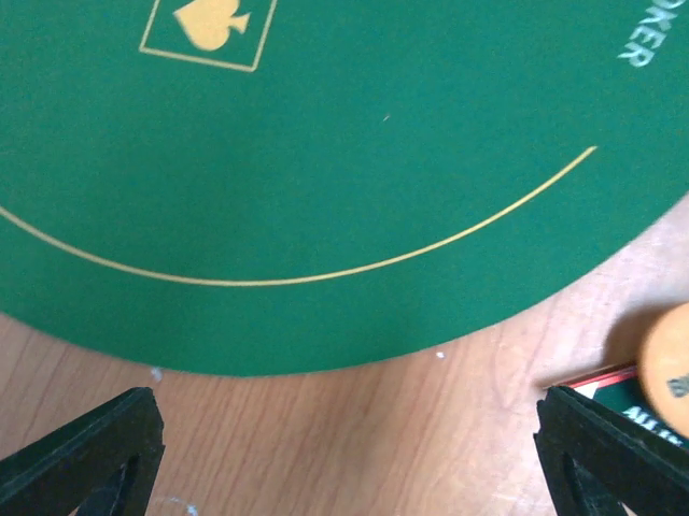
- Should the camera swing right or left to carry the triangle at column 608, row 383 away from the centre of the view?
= left
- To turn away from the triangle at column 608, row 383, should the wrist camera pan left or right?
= left
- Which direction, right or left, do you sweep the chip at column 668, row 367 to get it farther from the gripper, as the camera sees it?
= right
